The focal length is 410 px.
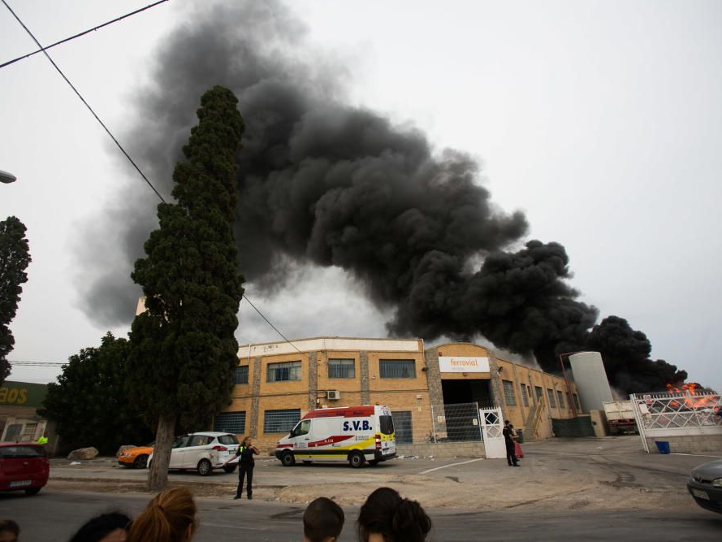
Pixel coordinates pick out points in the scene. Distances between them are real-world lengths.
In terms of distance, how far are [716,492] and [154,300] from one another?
13354 millimetres

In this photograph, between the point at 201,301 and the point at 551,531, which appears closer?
the point at 551,531

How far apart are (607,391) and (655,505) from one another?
122ft

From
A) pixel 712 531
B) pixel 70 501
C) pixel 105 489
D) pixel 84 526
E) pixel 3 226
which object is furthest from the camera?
pixel 3 226

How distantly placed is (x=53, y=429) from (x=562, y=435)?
38.4 meters

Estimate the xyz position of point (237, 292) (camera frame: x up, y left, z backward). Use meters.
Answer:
(-0.77, 4.25, -13.98)

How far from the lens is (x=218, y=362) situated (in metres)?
12.6

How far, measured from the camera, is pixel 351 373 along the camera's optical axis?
26856 mm

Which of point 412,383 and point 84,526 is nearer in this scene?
point 84,526

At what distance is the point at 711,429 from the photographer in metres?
14.5

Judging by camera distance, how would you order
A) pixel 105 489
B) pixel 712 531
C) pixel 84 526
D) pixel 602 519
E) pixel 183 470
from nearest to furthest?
pixel 84 526
pixel 712 531
pixel 602 519
pixel 105 489
pixel 183 470

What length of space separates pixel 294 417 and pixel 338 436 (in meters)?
10.5

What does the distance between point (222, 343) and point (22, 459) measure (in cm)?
530

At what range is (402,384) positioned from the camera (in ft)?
88.0

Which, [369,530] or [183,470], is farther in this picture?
[183,470]

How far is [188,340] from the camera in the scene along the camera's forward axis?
12.0 metres

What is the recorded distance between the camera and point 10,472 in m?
9.16

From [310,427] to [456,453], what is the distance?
715 cm

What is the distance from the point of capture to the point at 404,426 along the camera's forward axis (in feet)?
84.0

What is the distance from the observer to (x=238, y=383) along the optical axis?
27923 mm

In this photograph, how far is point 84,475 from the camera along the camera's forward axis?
14610 millimetres

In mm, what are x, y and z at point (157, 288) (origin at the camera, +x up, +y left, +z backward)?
(-529, 6162, -12341)

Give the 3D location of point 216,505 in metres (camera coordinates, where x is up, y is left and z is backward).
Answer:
(-5.15, 3.18, -8.93)
